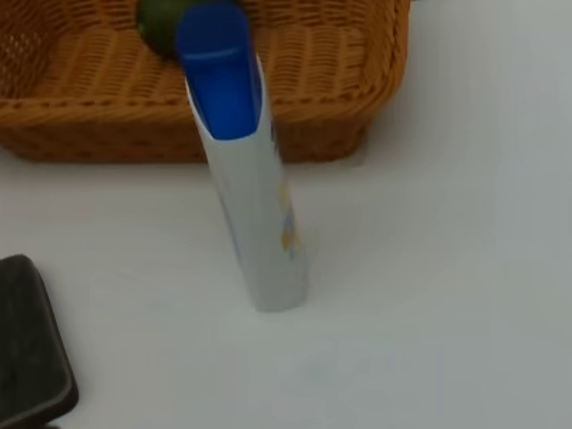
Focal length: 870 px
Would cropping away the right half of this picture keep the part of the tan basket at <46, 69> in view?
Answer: Yes
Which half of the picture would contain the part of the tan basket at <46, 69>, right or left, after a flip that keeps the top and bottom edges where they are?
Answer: Right
